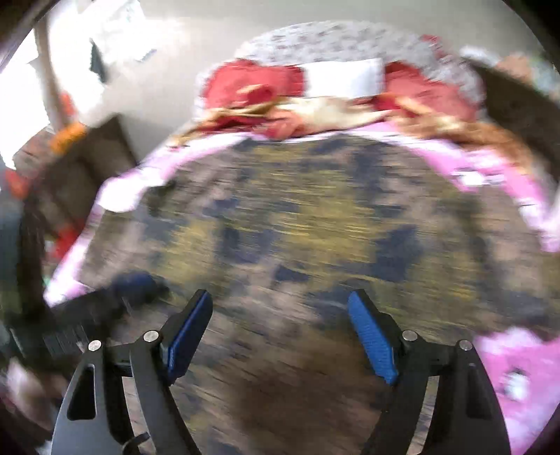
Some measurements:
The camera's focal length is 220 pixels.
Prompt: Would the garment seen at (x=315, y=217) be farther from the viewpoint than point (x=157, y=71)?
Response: no

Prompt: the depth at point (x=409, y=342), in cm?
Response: I'd say 6 cm.

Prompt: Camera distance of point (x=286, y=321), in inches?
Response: It's 7 in away.

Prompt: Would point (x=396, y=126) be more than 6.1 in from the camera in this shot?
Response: yes

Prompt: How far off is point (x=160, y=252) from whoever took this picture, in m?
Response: 0.24 m.

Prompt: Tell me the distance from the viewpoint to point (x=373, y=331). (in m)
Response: 0.08 m from the camera.

